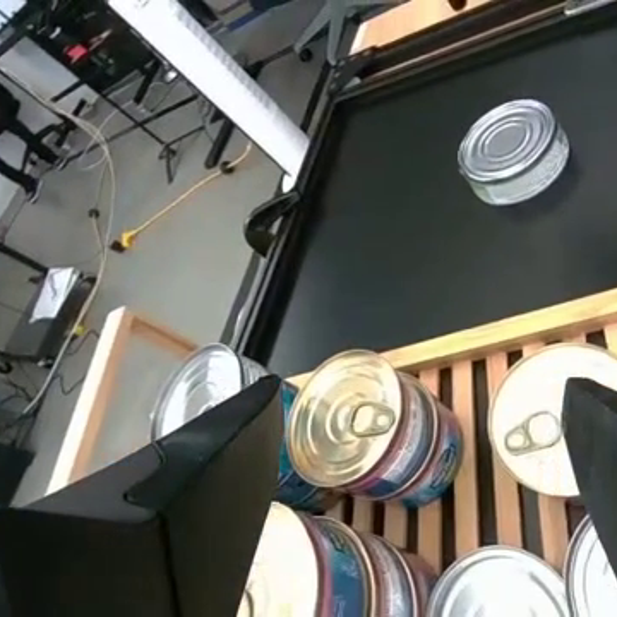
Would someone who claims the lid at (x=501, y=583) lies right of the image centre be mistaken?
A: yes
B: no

B

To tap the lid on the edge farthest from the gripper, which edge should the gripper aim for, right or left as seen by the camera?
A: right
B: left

A

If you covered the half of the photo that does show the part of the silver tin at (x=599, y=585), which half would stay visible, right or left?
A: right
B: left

B

